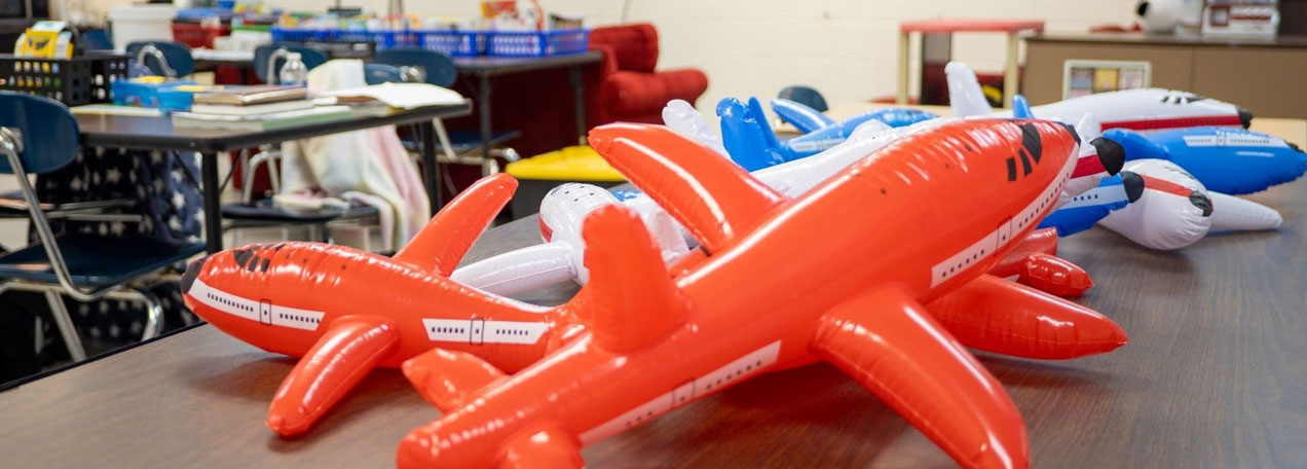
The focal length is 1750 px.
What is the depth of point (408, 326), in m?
2.498
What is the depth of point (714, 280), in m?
2.394
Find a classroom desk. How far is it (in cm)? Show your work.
Pixel: (246, 139)
Endpoints: (81, 143), (470, 108)
Size in the image = √((470 - 81)² + (143 - 108)²) = 391 px
Real size ≈ 86.9 cm
Distance = focal length · real size / size in the image = 1750 · 86.9 / 391 = 388.9 cm
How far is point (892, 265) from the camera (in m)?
2.427
